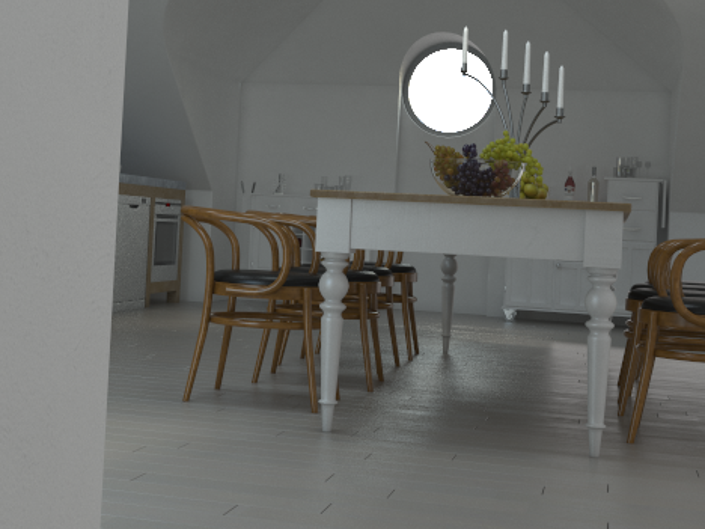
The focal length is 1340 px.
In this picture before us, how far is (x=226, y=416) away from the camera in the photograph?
467cm

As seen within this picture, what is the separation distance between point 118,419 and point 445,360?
297cm

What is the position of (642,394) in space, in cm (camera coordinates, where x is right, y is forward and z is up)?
(97, 466, -43)

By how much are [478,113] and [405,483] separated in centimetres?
4271

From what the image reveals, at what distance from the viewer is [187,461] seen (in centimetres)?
377

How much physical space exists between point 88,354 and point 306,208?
859cm

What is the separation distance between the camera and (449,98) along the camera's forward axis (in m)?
46.2

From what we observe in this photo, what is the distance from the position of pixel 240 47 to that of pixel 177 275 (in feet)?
6.21

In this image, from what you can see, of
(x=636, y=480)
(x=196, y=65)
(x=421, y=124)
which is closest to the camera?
(x=636, y=480)

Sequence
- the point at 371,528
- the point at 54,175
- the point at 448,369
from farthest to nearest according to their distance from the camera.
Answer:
the point at 448,369
the point at 371,528
the point at 54,175

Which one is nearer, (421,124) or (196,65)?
(196,65)

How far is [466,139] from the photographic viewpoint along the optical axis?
37.0 ft

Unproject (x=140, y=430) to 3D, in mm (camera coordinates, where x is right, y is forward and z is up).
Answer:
(-676, 4259, -528)

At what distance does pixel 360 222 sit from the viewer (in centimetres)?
440

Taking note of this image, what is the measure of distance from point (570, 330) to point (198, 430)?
600 centimetres

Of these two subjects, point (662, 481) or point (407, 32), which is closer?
point (662, 481)

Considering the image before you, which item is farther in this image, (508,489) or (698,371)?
(698,371)

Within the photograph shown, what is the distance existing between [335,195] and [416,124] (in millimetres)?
7093

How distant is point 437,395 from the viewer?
18.5ft

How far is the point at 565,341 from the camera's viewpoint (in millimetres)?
8950

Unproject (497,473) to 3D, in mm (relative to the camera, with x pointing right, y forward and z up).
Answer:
(410, 3909, -594)

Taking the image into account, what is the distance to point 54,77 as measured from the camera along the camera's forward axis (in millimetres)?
1962

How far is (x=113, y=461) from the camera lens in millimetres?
3693
